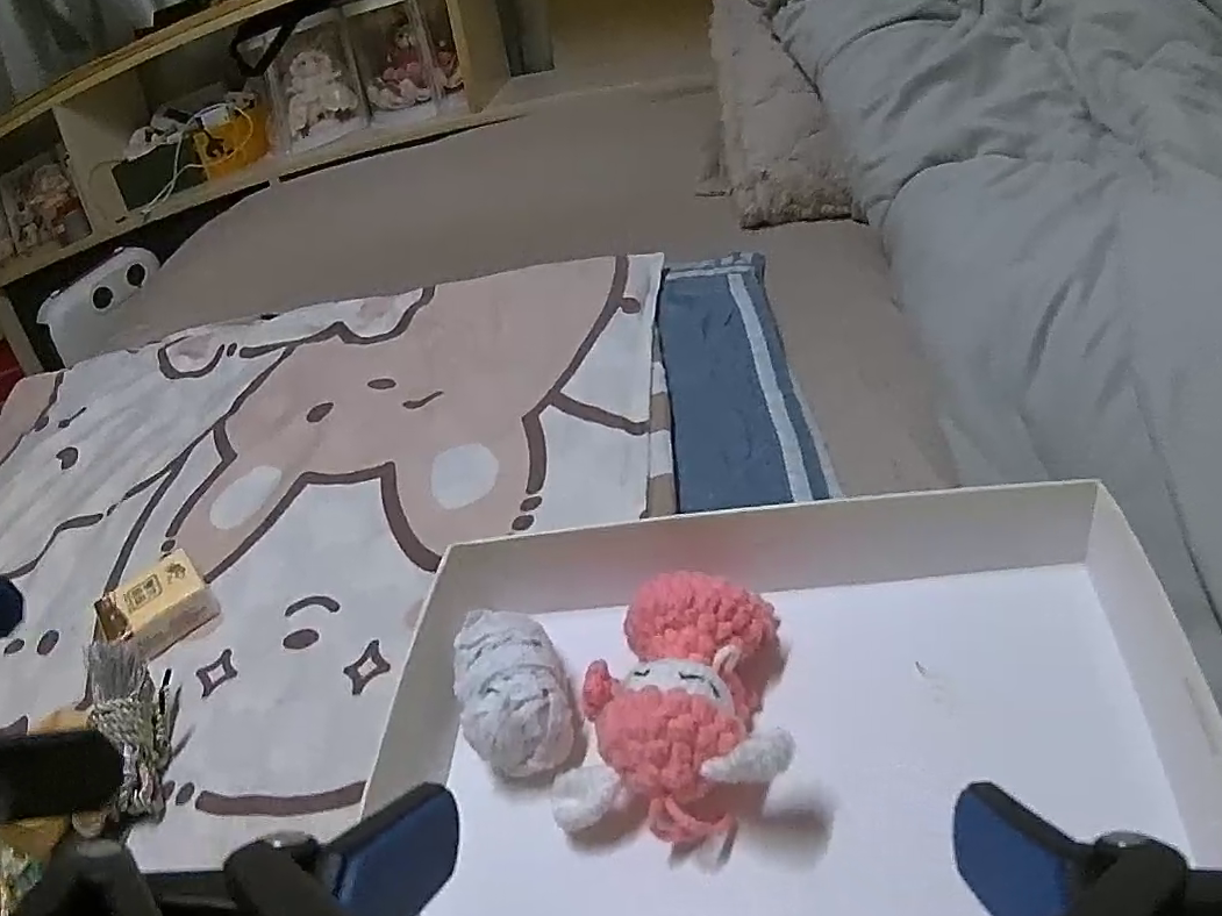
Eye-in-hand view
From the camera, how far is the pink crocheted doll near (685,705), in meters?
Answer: 0.316 m
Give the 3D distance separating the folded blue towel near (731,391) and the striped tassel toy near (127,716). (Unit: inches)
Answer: 16.2 in
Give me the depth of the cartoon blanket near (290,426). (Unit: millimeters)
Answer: 591 mm
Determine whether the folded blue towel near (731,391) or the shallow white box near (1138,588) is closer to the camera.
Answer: the shallow white box
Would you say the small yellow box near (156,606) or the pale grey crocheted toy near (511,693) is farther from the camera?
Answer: the small yellow box
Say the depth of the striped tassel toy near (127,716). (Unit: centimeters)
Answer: 36.9 cm
